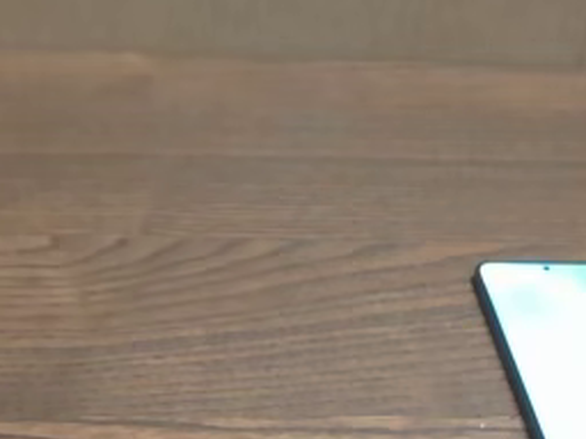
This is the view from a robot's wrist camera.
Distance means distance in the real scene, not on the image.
Can you measure the spot at pixel column 344, row 67 to the spot at pixel column 484, row 90?
~11 cm
Can you measure the spot at pixel column 248, row 147 to the spot at pixel column 257, row 234?
~9 cm
Can you measure the spot at pixel column 456, row 257 to the spot at pixel column 62, row 382?
~21 cm
Is the spot at pixel column 484, row 90 farther from the camera than the spot at pixel column 456, row 257, or is it the other way around?
The spot at pixel column 484, row 90
Which is closer to where the photo was taken from, the spot at pixel column 344, row 67 or the spot at pixel column 62, row 382?
The spot at pixel column 62, row 382
Distance of the spot at pixel column 248, row 147 from camera < 80 cm? Write 1 for yes and 0 for no.
1
